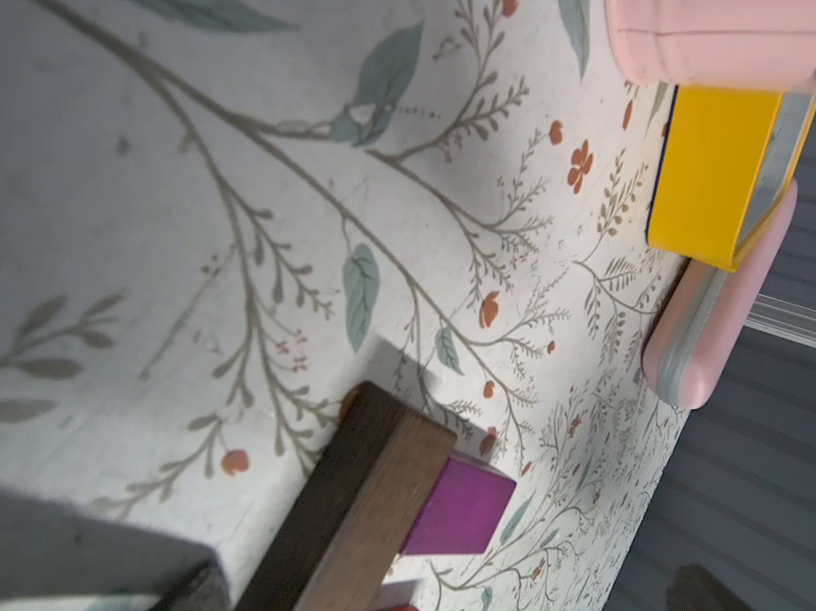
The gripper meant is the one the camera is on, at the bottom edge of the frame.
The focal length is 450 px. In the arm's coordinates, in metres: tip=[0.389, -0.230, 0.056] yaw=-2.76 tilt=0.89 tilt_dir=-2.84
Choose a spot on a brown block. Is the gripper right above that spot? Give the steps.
Brown block: at (319, 576)
Where the gripper would land: (373, 524)
Error right in the picture: about -0.015 m
Error up in the picture: about -0.002 m
Picture right, in the arm's axes = (cos(yaw), sin(yaw)) = (cos(-2.76), sin(-2.76)) = (-0.928, -0.372)
Picture up, in the arm's axes = (-sin(yaw), cos(yaw)) = (0.372, -0.928)
Move = error right * picture right + error up * picture up = -0.015 * (-0.928, -0.372) + (-0.002) * (0.372, -0.928) = (0.013, 0.007) m
Target = tip + move = (0.389, -0.230) + (0.013, 0.007) = (0.402, -0.223) m
Length of the move = sqrt(0.013^2 + 0.007^2) = 0.015 m
Lined up (within 0.02 m)? 0.015 < 0.02, so yes
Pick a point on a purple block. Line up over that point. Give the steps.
Purple block: at (458, 520)
Where the gripper would land: (373, 524)
Error right in the picture: about 0.034 m
Error up in the picture: about -0.032 m
Picture right, in the arm's axes = (cos(yaw), sin(yaw)) = (cos(-2.76), sin(-2.76)) = (-0.928, -0.372)
Picture up, in the arm's axes = (-sin(yaw), cos(yaw)) = (0.372, -0.928)
Move = error right * picture right + error up * picture up = 0.034 * (-0.928, -0.372) + (-0.032) * (0.372, -0.928) = (-0.043, 0.017) m
Target = tip + move = (0.389, -0.230) + (-0.043, 0.017) = (0.346, -0.213) m
Length of the move = sqrt((-0.043)^2 + 0.017^2) = 0.046 m
Lined up to begin with (within 0.02 m)? 0.046 >= 0.02, so no
